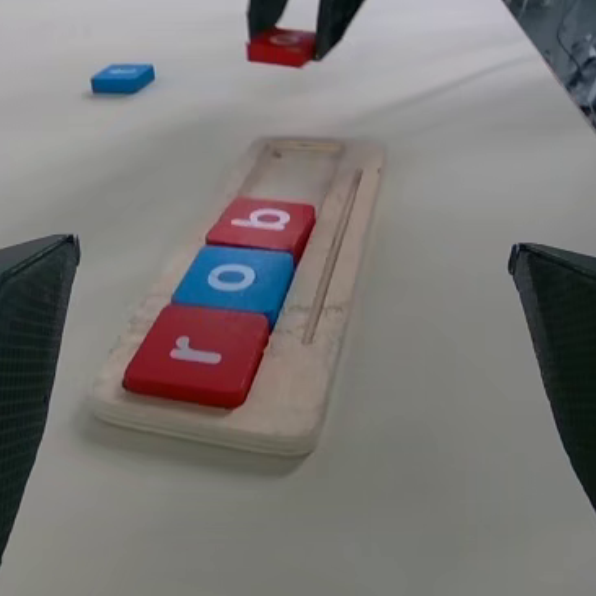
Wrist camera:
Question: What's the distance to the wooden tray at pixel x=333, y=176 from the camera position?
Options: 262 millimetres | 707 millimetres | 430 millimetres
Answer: 262 millimetres

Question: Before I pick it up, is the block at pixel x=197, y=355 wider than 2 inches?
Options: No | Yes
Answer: No

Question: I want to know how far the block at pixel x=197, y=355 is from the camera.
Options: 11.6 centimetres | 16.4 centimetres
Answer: 16.4 centimetres

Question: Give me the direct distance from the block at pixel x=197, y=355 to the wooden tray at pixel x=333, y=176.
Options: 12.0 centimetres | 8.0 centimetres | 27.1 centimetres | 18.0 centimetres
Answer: 12.0 centimetres

